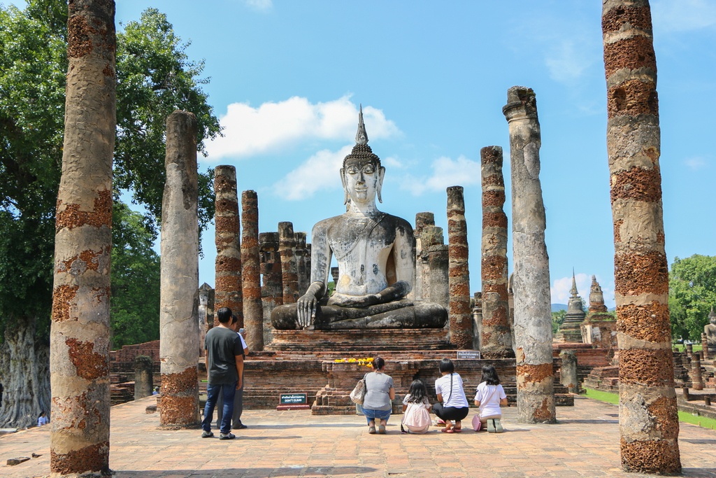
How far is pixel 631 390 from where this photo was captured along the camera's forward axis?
5902mm

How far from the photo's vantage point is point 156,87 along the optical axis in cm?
1923

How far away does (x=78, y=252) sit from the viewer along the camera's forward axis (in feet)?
19.6

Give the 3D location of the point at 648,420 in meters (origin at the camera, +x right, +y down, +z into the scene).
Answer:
(2.40, 1.50, 5.78)

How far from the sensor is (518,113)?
9.83 meters

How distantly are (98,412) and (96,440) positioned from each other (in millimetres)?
226

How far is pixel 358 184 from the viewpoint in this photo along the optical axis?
14523mm

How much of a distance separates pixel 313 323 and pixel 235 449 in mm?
5936

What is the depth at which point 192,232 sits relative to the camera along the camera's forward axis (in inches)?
359

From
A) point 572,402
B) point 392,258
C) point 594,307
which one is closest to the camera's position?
point 572,402

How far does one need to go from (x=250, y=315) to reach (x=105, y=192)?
42.1ft

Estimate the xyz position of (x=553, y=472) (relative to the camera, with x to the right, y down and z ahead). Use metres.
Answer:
(1.61, 1.92, 5.75)

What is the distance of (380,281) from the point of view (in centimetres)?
1432

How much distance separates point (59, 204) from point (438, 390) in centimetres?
489

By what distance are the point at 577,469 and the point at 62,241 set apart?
4.79m

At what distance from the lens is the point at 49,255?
15.9 metres

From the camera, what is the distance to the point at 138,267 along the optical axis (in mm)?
37156

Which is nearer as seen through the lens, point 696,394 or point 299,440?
point 299,440

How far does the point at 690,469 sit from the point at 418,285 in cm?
2028

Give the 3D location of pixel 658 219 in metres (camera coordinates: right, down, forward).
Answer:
(2.59, -0.17, 6.03)

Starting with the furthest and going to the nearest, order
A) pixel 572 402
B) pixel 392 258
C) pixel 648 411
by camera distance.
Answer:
pixel 392 258 → pixel 572 402 → pixel 648 411

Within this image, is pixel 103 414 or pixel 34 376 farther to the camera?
pixel 34 376

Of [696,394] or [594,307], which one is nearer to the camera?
[696,394]
